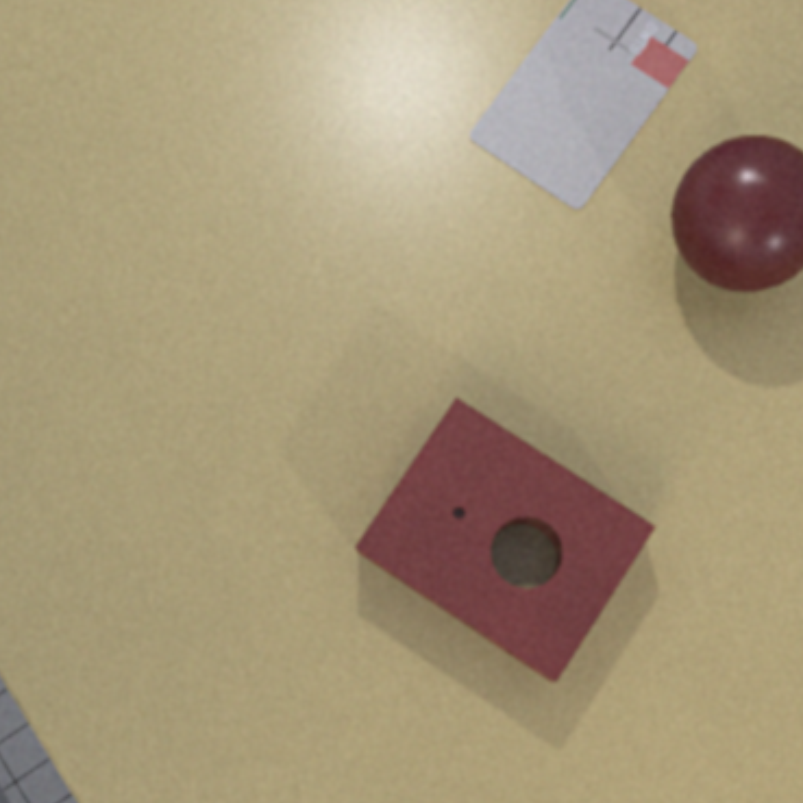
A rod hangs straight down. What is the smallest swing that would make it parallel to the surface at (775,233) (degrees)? 54
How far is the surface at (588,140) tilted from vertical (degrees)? 90
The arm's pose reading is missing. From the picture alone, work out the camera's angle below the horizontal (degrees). 77
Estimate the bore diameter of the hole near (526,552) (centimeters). 2.6
